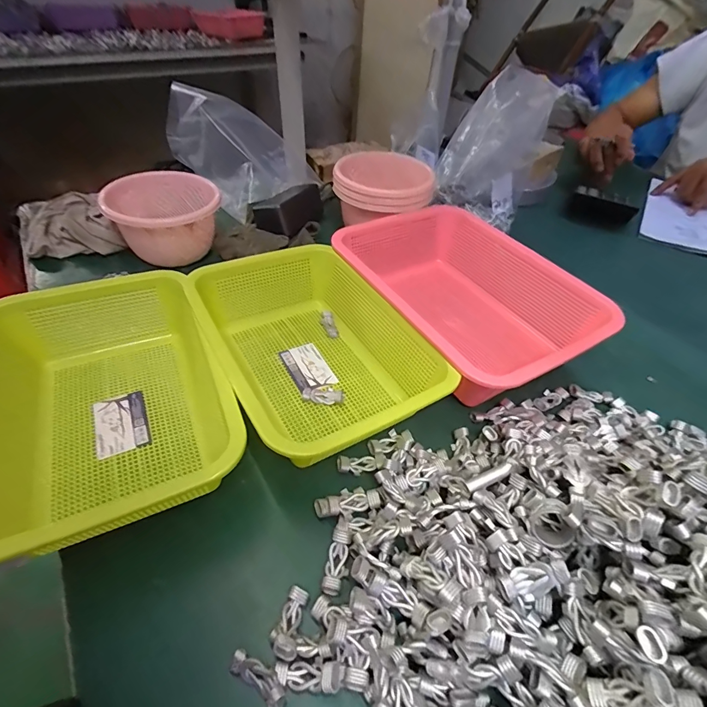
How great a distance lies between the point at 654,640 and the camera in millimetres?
200

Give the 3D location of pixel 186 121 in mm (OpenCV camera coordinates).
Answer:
(-270, -375, 637)

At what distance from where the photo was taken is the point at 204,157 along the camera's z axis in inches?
26.63

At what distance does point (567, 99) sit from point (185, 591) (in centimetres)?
172.0

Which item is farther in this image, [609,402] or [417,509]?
[609,402]

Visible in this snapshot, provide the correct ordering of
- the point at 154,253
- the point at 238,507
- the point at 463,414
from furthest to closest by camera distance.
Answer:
the point at 154,253
the point at 463,414
the point at 238,507

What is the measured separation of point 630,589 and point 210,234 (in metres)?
0.57

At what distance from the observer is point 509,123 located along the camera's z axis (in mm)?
593

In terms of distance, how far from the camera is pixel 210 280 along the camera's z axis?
0.43m

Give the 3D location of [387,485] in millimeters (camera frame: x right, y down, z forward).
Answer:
(28, 110, 329)

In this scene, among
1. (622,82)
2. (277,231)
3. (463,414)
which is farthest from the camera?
(622,82)

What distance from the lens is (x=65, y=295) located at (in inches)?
15.40

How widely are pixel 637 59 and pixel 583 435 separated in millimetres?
1694

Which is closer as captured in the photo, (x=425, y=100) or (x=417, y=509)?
(x=417, y=509)

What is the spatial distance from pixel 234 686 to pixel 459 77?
112.73 inches

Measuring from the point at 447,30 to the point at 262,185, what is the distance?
0.42 meters

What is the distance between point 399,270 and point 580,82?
1.30 meters

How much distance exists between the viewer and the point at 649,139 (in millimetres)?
1238

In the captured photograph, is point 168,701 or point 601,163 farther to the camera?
point 601,163

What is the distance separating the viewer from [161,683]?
0.27 meters

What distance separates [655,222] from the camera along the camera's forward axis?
0.73 m

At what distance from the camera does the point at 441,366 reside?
1.232ft

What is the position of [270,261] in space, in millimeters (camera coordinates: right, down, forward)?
(-99, -109, 468)
